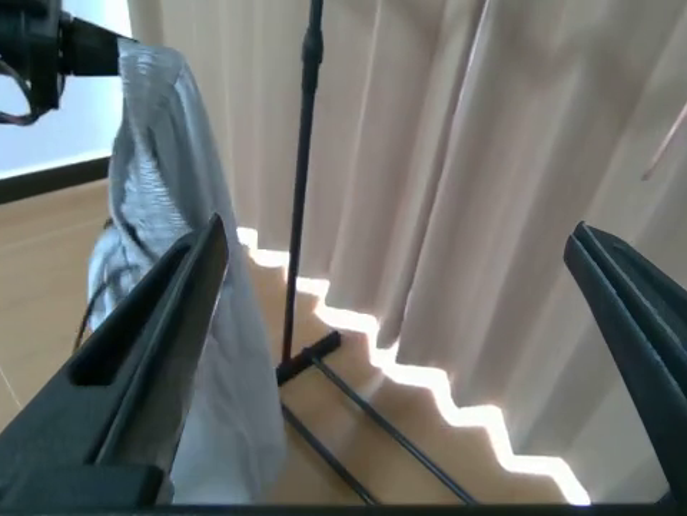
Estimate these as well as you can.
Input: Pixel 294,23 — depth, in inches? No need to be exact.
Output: 39 in from the camera.
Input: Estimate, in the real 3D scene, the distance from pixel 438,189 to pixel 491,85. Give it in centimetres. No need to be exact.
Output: Approximately 23 cm.
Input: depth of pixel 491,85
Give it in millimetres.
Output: The depth is 781 mm.
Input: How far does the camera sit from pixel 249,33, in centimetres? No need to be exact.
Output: Somewhere near 108 cm.
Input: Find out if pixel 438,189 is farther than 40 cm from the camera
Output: Yes.
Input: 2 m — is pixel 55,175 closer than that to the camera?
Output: Yes.
